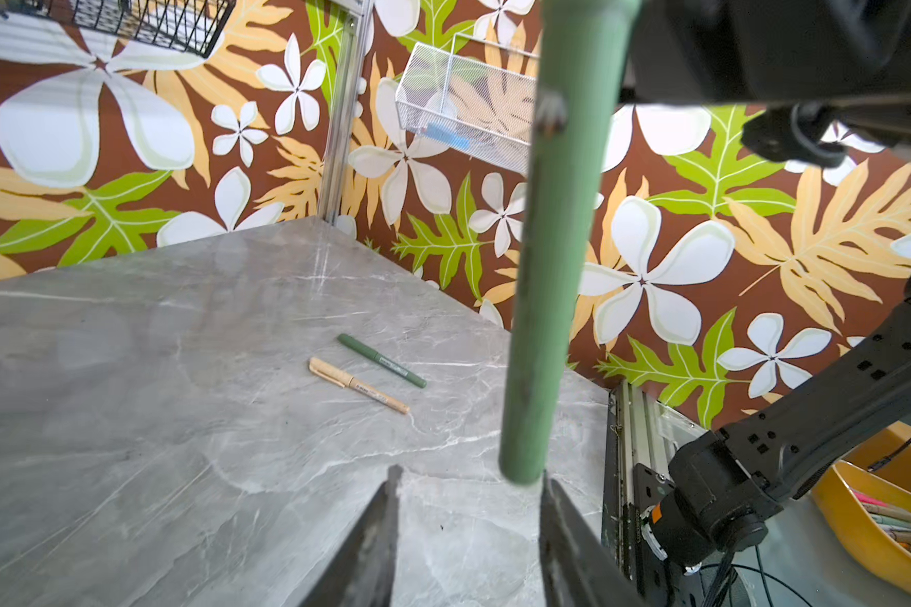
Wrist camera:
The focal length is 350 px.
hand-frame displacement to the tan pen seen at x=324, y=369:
left by 17.9 cm; down by 17.3 cm; forward by 28.8 cm
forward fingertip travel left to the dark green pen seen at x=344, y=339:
35.2 cm
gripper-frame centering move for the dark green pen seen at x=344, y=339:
left by 17.3 cm; down by 17.2 cm
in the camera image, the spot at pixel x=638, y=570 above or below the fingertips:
below
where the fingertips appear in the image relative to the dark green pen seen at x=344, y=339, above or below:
below
